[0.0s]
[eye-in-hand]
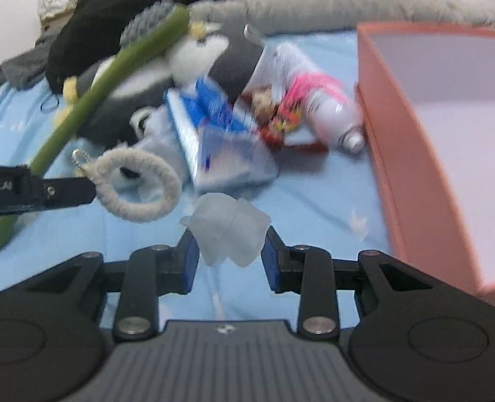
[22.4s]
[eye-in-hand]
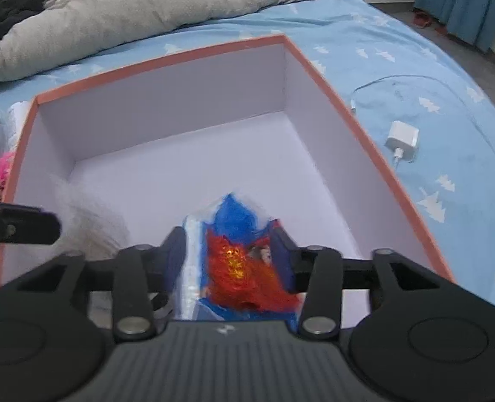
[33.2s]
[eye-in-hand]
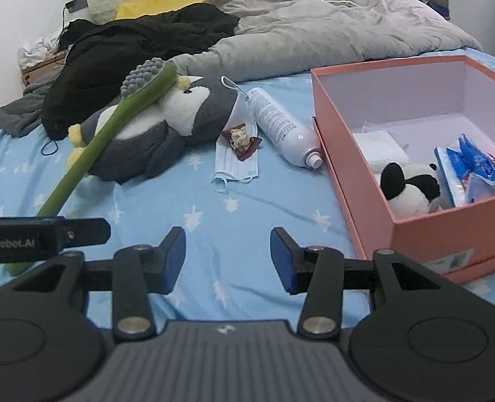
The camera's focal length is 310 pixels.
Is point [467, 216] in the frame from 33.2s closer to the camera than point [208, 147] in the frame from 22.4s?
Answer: Yes
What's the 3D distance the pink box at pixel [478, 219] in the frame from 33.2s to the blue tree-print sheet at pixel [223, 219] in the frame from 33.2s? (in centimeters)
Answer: 30.4 cm
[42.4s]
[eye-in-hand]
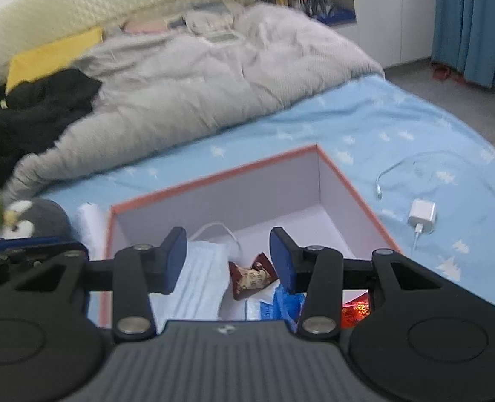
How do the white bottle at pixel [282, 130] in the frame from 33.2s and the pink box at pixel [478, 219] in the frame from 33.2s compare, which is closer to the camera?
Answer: The pink box
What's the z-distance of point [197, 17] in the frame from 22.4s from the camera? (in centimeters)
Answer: 52.3 cm
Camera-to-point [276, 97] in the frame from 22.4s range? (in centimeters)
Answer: 39.0 cm
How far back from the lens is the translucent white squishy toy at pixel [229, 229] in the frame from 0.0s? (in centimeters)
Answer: 13.4 cm
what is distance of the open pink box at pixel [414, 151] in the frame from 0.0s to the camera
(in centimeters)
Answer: 19.4 cm
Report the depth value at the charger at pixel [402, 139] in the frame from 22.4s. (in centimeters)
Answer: 36.0 cm
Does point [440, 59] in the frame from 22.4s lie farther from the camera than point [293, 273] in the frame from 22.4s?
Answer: Yes
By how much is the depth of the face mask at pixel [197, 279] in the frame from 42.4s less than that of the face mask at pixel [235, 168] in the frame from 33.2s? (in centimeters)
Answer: 9.6 cm
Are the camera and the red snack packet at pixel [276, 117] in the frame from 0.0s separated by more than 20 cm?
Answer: Yes
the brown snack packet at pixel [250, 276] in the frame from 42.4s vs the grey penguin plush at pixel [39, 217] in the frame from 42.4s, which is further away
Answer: The grey penguin plush
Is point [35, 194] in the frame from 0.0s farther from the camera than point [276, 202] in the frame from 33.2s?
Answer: No
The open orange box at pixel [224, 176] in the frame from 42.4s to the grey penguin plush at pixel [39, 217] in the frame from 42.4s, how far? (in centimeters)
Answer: 32.8 cm
